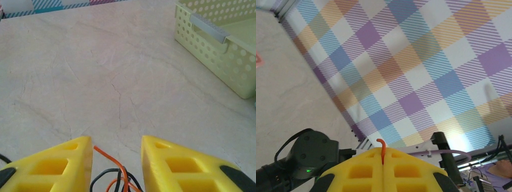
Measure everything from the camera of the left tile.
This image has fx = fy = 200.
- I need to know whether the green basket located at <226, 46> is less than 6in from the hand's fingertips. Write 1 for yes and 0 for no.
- 0
